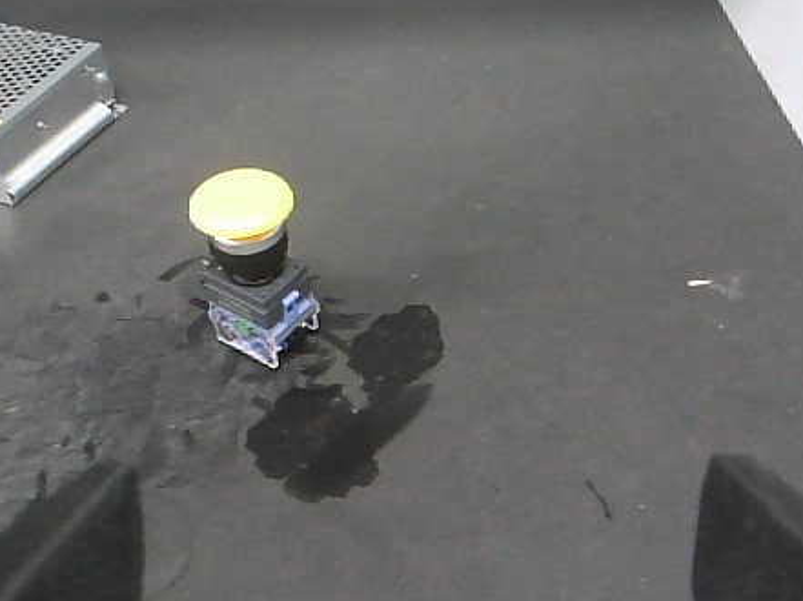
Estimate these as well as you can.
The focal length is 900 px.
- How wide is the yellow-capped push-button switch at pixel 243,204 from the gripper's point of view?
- ~1.5 inches
